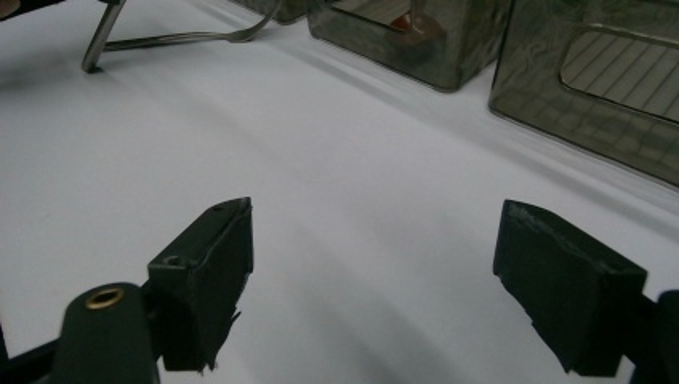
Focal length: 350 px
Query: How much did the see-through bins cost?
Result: The photo can't tell us what the bins cost.
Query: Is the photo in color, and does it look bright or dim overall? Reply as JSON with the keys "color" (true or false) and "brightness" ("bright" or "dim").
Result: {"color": true, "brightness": "dim"}
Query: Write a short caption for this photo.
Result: Open gripper above a white surface
Query: distance from camera to the point at (247,357)?
Result: About 0.134 m.
Query: Measure how far the point @ (188,37) and the point at (542,92) are from each other.
Result: roughly 0.296 m
Query: In this picture, how far from the camera is the point at (162,103)?
Result: Approximately 0.261 m.
Query: depth check: the point at (583,186) beyond the point @ (188,37)? Reply YES or NO.
Result: NO
